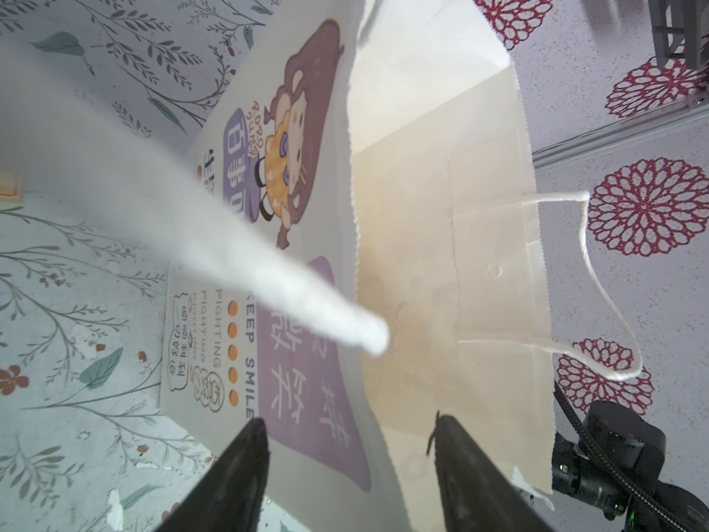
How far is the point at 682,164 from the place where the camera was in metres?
0.618

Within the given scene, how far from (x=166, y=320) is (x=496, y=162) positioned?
0.964 feet

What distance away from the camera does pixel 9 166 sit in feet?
0.765

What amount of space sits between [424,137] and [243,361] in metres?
0.169

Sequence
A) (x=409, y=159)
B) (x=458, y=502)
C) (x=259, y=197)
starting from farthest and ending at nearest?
1. (x=409, y=159)
2. (x=259, y=197)
3. (x=458, y=502)

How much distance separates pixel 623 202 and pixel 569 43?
0.383 meters

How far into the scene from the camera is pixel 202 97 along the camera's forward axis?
0.325 metres

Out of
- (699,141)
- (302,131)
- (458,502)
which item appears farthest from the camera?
(699,141)

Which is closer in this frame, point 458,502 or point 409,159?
point 458,502

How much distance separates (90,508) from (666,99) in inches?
42.01

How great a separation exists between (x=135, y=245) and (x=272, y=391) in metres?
0.232

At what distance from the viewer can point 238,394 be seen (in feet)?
0.517

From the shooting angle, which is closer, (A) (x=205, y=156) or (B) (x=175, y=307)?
(A) (x=205, y=156)

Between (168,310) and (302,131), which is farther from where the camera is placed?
(168,310)

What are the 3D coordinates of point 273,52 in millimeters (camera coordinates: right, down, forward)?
(-38, -94, 141)

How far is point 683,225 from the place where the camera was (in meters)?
0.609

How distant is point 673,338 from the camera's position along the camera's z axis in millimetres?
601

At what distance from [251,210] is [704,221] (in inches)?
34.59

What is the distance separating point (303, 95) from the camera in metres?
0.114

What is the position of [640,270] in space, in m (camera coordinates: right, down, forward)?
(0.639, 0.009, 0.650)

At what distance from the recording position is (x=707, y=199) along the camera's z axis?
0.588 metres

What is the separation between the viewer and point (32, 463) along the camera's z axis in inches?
8.61

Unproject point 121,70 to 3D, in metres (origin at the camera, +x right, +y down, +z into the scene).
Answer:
(-0.222, -0.175, 0.287)
